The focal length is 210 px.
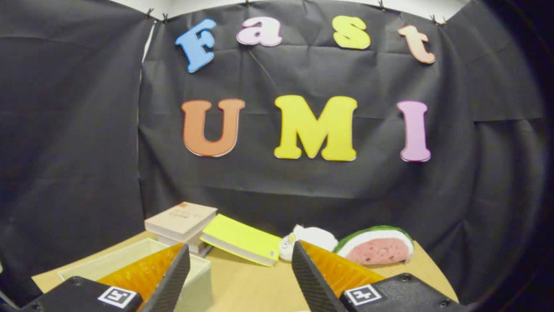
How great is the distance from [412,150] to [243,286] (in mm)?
914

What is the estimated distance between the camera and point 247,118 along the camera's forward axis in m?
0.938

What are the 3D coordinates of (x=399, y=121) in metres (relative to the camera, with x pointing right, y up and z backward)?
(0.575, 0.179, -0.831)

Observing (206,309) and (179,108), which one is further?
(179,108)

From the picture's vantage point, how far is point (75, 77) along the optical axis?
57.9 cm

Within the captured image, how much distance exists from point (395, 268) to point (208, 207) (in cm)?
78.2

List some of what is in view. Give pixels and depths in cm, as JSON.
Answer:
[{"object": "beige book", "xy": [180, 220], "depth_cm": 64.4}, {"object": "yellow-green book", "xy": [241, 238], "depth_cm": 62.9}, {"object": "wooden table", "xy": [236, 311], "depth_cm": 34.8}, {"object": "watermelon-slice toy", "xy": [378, 244], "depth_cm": 56.2}, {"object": "pale storage box", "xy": [199, 293], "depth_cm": 31.6}]

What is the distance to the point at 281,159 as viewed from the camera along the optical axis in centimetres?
92.1

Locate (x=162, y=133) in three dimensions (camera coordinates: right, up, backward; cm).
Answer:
(-60.1, 13.9, -99.0)

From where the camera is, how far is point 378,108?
2.776ft

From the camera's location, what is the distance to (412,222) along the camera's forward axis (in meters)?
0.825

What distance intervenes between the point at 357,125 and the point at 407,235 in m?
0.557

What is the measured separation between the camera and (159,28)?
972 millimetres

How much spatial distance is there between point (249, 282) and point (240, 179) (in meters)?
0.559

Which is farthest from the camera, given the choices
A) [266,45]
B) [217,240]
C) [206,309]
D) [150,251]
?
[266,45]

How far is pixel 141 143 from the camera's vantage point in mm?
998

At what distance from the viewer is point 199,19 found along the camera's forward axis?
950 millimetres

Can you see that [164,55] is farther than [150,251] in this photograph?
Yes
